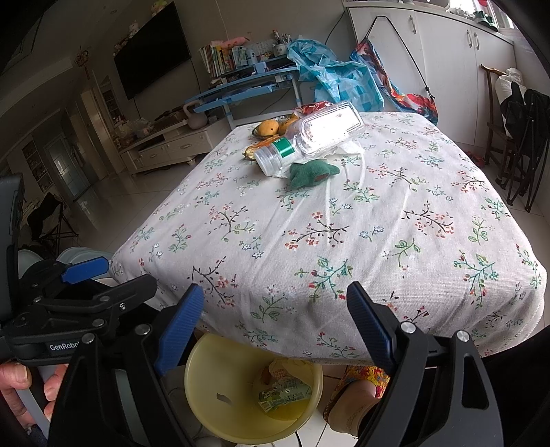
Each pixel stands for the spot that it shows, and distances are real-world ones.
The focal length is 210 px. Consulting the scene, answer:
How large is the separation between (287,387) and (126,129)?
10.150 feet

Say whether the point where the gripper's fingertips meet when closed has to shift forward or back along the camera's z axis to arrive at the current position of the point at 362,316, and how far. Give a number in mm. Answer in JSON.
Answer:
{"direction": "back", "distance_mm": 43}

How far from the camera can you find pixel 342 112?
0.250 meters

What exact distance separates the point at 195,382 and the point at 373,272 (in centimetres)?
33.3

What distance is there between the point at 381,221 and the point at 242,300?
0.145m

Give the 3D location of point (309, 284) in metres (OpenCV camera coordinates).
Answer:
(0.026, 0.040, 0.153)

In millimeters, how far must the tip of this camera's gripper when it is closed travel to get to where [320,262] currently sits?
52

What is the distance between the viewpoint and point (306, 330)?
16.6cm

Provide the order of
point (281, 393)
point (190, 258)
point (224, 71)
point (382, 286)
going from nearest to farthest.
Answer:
1. point (382, 286)
2. point (190, 258)
3. point (281, 393)
4. point (224, 71)

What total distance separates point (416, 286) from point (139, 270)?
0.297 m

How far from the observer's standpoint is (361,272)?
0.483 ft

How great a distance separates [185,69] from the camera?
1458 millimetres

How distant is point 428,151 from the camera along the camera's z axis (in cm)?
25.9

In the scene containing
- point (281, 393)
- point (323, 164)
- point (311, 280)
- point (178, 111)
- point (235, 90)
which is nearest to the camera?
point (311, 280)

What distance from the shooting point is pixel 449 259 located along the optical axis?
126 mm

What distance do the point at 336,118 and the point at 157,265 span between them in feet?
0.964

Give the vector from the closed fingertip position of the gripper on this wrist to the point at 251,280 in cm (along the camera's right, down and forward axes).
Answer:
(-2.1, 0.4, 4.2)

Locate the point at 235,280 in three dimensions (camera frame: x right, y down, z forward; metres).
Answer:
(-0.033, 0.042, 0.175)

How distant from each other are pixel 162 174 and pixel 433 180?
7.479ft

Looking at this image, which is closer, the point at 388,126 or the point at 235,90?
the point at 388,126

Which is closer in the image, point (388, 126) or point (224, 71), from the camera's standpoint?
point (388, 126)

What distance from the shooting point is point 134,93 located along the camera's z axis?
5.672 feet

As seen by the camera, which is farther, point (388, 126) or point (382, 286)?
point (388, 126)

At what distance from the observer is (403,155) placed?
0.862 ft

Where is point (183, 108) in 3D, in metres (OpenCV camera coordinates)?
(-0.751, -1.009, 1.413)

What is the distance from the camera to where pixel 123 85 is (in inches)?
65.26

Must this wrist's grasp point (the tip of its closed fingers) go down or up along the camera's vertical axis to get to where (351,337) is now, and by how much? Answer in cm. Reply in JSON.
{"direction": "down", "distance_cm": 5.0}
